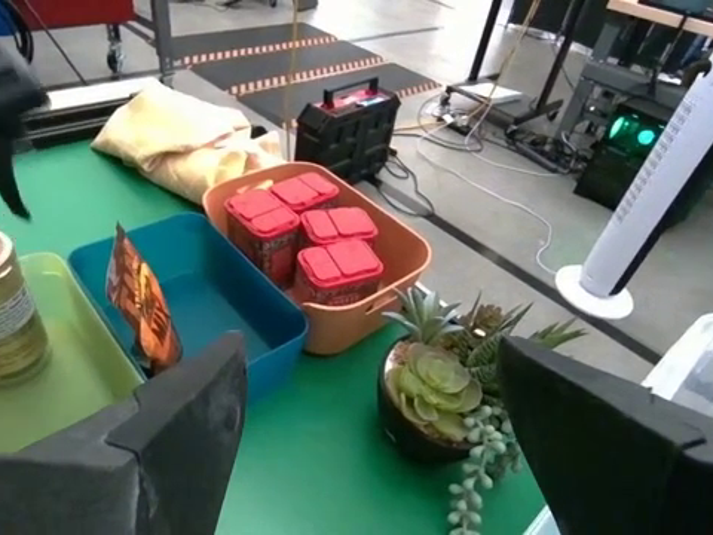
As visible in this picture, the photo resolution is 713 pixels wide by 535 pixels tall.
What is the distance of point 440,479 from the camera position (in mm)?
364

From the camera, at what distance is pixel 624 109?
7.602 feet

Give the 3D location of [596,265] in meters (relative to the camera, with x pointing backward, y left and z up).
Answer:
(-1.824, -0.874, 0.008)

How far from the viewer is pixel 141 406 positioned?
7.0 centimetres

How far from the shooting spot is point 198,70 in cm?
308.3

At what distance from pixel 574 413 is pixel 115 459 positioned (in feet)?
0.223

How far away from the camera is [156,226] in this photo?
435 mm

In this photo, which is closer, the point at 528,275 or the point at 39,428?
the point at 39,428

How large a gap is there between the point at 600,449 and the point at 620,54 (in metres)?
2.949

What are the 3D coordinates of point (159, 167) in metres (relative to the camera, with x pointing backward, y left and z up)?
(-0.576, 0.238, 0.121)

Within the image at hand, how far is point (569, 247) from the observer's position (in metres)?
2.167

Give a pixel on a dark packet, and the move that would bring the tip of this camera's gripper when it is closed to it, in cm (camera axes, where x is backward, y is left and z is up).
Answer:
[143,312], offset (-22.7, 15.6, -1.3)

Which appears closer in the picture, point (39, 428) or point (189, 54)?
point (39, 428)

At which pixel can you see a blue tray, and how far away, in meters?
(199, 305), 0.456 meters

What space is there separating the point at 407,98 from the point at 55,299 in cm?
311.7

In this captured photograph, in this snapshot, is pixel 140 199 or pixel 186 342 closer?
pixel 186 342

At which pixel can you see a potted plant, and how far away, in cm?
[437, 379], 33.7 cm

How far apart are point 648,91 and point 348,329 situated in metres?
2.499

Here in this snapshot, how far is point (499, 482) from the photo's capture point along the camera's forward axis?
0.369m

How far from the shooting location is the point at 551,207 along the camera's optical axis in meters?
2.429
